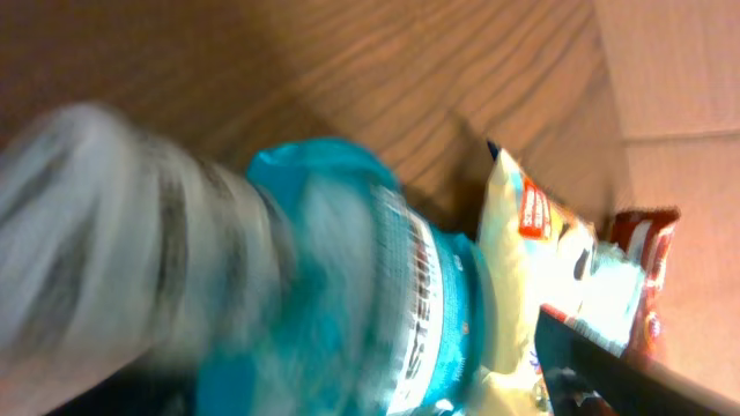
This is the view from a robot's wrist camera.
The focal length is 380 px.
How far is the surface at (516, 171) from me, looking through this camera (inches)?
7.7 in
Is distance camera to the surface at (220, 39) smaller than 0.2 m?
yes
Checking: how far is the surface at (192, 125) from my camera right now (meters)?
0.128 m
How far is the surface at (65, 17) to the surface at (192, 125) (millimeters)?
43 mm
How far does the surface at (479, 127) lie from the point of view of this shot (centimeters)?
22.3 cm
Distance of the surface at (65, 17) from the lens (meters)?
0.106 m
